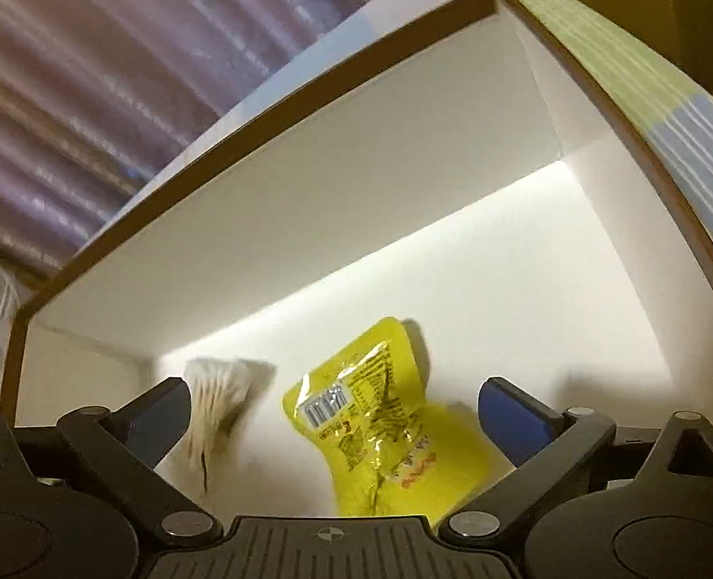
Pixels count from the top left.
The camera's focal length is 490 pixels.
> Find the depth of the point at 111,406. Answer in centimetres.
approx. 31.7 centimetres
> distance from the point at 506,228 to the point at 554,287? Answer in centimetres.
approx. 4.1 centimetres
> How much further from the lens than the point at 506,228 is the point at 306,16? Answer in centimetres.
approx. 92.9 centimetres
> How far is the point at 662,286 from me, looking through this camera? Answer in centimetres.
approx. 13.9 centimetres
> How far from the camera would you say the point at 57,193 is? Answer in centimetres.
approx. 124.3 centimetres
